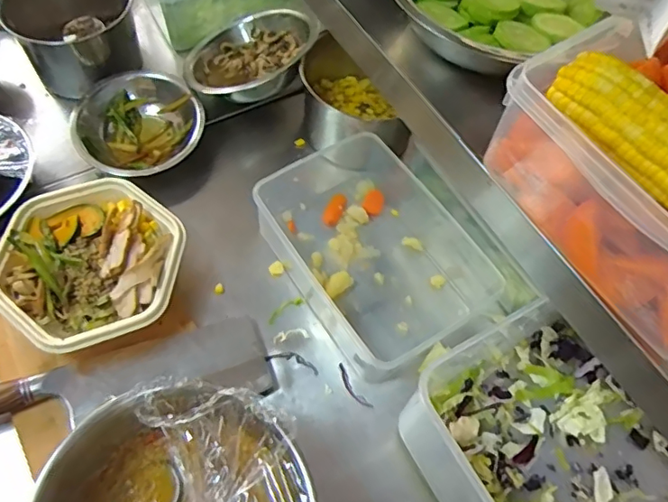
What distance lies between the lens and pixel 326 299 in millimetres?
665

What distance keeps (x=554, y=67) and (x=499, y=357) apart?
1.260ft

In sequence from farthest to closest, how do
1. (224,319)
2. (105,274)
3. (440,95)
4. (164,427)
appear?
(224,319) > (105,274) > (440,95) > (164,427)

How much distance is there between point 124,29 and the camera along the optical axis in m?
0.710

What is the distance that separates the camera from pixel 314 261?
0.685 metres

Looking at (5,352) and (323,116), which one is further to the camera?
(323,116)

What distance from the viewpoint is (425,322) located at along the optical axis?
2.149 ft

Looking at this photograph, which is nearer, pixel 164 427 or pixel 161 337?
pixel 164 427

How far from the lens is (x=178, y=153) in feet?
2.320

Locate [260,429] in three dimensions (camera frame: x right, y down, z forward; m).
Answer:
(-0.061, 0.146, 0.453)

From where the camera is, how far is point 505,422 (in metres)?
0.608

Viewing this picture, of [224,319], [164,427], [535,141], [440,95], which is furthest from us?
[224,319]

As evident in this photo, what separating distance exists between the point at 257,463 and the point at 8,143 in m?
0.512

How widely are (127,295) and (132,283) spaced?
1.4cm

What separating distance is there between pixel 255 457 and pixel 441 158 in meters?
0.565

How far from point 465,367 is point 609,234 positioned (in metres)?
0.310

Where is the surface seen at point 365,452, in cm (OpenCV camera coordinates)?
(3.3, 21.7, 60.3)

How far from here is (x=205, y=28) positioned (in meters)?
0.855

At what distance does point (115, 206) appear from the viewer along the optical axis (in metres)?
0.607

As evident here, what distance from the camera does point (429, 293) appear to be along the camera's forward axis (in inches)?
26.78

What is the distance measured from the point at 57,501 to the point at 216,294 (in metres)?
0.266

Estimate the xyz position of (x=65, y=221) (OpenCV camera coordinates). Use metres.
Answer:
(-0.301, -0.033, 0.592)
